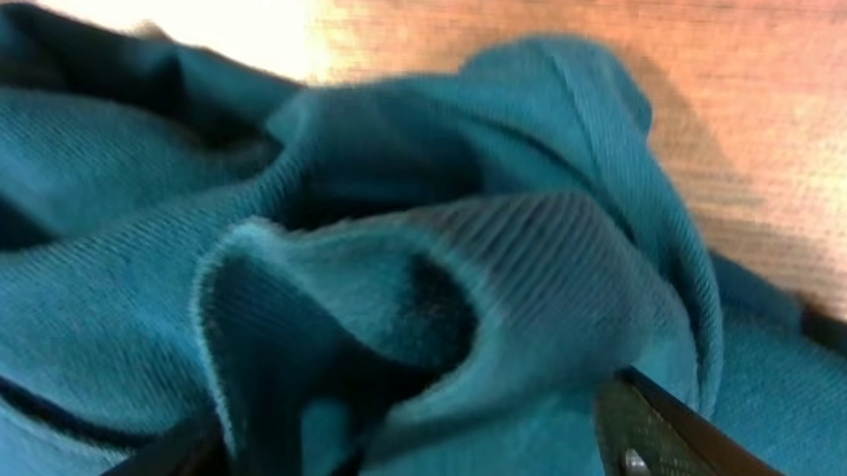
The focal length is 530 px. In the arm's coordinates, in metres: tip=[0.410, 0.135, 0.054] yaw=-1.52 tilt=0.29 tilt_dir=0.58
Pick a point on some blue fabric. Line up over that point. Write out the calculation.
Blue fabric: at (367, 265)
Where the gripper would land: (452, 382)
Error right in the picture ≈ -0.011 m
Error up in the picture ≈ 0.027 m
Picture right, in the arm's axes = (cos(yaw), sin(yaw)) = (cos(-1.52), sin(-1.52)) = (0.051, -0.999)
Picture up, in the arm's axes = (-sin(yaw), cos(yaw)) = (0.999, 0.051)
Move = error right * picture right + error up * picture up = -0.011 * (0.051, -0.999) + 0.027 * (0.999, 0.051) = (0.026, 0.012) m
Goal = tip + move = (0.410, 0.135) + (0.026, 0.012) = (0.436, 0.147) m
Distance to move = sqrt(0.026^2 + 0.012^2) = 0.029 m
Lined up already (within 0.02 m)? 0.029 >= 0.02, so no
